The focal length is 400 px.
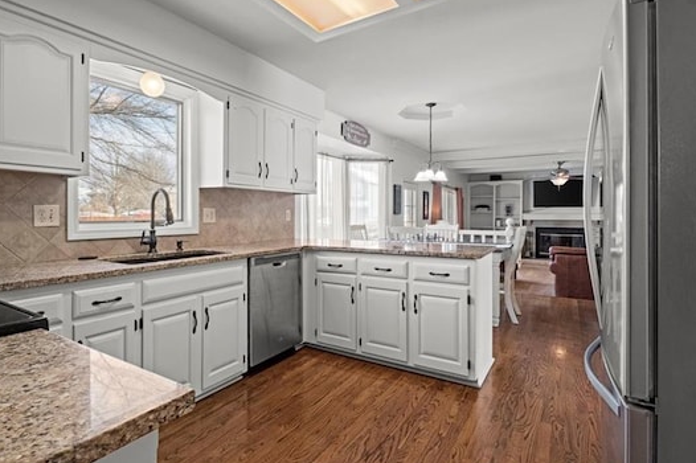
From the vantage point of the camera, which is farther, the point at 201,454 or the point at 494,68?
the point at 494,68

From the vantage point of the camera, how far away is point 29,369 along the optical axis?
700mm

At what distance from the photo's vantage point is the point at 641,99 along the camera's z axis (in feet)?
3.50

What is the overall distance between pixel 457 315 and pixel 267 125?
6.83 ft

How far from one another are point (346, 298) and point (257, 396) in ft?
3.16

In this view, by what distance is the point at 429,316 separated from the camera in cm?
277

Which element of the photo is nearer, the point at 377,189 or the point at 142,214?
the point at 142,214

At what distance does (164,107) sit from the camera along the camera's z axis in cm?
288

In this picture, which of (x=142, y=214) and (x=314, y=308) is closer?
(x=142, y=214)

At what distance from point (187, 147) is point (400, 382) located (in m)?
2.30

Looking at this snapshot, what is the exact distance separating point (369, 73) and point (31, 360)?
3380 millimetres

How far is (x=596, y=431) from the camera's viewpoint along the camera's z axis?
218 centimetres

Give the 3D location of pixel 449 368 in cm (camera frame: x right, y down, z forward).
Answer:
(65, 89, 271)

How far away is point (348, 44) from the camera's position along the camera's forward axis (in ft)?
9.73

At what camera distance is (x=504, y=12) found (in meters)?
2.52

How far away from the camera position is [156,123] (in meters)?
2.82

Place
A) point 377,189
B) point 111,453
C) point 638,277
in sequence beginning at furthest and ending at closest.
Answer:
point 377,189 → point 638,277 → point 111,453

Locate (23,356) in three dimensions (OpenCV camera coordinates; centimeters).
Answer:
(-64, 25, 76)

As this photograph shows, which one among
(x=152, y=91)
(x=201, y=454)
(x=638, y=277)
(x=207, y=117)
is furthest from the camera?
(x=207, y=117)

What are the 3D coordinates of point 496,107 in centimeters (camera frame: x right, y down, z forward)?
(175, -147, 479)

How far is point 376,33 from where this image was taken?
2790 mm

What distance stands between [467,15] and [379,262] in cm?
174

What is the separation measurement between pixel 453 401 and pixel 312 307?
125 cm
